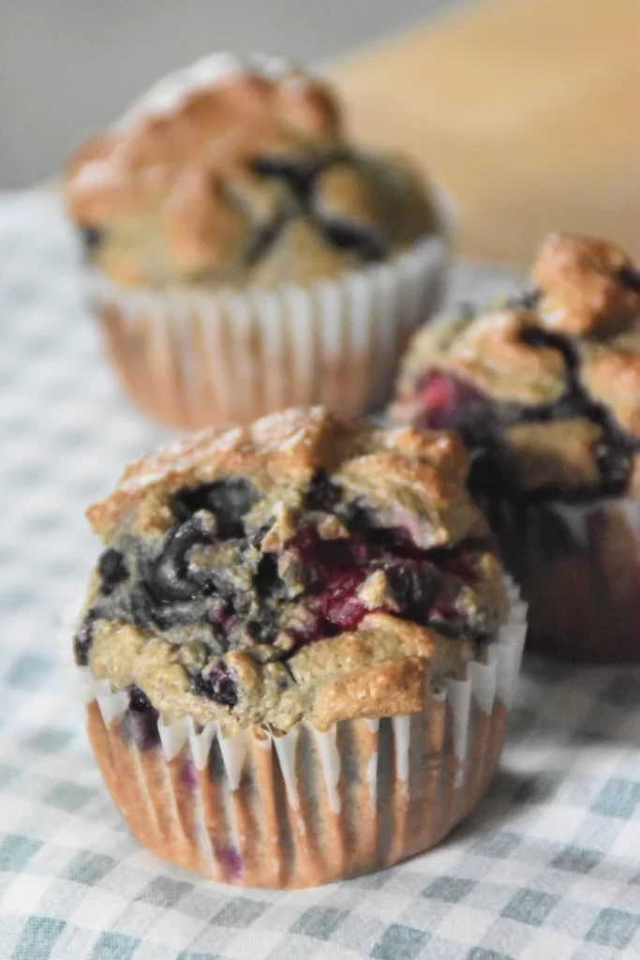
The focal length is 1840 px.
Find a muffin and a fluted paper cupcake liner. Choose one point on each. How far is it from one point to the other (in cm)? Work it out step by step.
Muffin: at (297, 650), depth: about 27.8 cm
Fluted paper cupcake liner: at (307, 776), depth: about 27.9 cm
Gap across the image: about 1.9 cm
Depth gap = 27.9 - 27.8 = 0.1 cm
Distance = sqrt(gap across the image^2 + depth gap^2) = sqrt(1.9^2 + 0.1^2) = 1.9 cm
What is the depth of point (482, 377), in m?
0.333
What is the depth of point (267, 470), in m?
0.295
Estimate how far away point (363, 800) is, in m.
0.282
